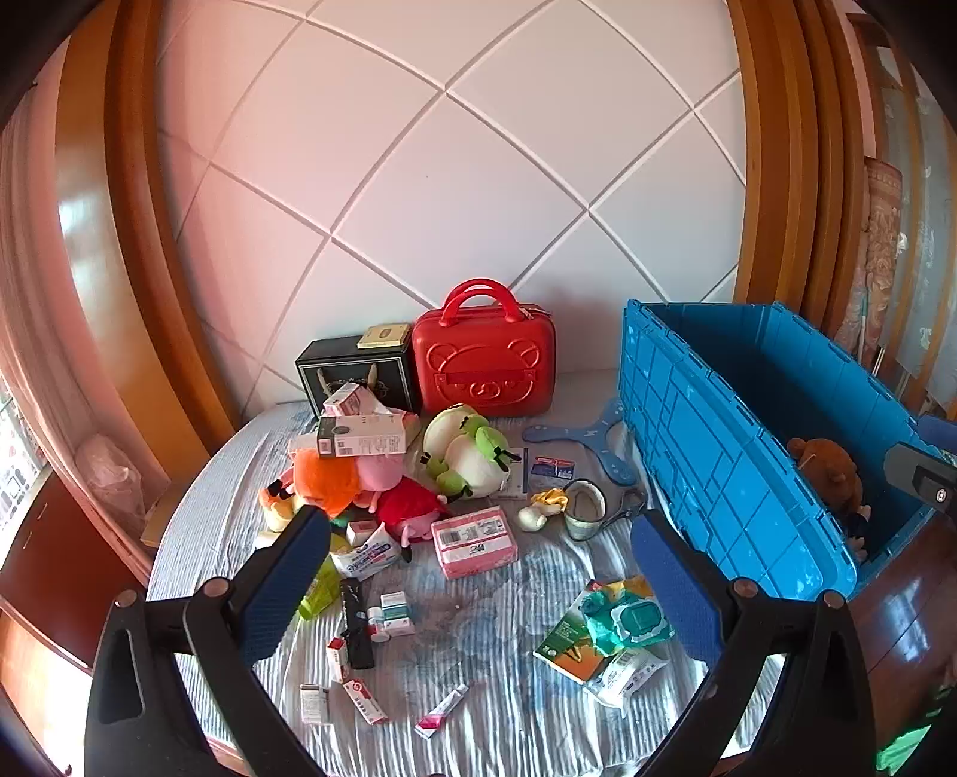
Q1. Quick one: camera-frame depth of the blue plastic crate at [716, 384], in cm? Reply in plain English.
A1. From where the picture was taken, the blue plastic crate at [716, 384] is about 38.4 cm away.

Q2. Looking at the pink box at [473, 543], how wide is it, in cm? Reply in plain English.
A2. The true width of the pink box at [473, 543] is 11.8 cm.

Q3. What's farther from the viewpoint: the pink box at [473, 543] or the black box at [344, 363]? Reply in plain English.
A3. Between the pink box at [473, 543] and the black box at [344, 363], the greater distance from the camera belongs to the black box.

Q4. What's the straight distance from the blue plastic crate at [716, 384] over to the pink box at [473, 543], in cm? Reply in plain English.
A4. Between the blue plastic crate at [716, 384] and the pink box at [473, 543], the distance is 41.0 cm.

